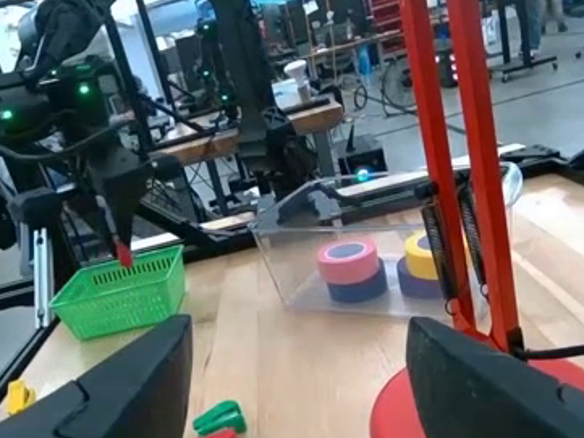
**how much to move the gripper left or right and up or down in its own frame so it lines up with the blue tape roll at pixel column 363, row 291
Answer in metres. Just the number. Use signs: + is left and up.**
-0.091, -0.157

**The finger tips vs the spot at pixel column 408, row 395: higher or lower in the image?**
higher

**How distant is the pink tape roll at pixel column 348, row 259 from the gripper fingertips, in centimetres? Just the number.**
37.7

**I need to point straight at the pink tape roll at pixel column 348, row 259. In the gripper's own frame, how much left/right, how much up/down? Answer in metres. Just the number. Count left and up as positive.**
-0.074, -0.120

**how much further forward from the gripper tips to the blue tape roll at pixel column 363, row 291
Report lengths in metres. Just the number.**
0.357

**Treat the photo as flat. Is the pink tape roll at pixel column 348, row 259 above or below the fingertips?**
above

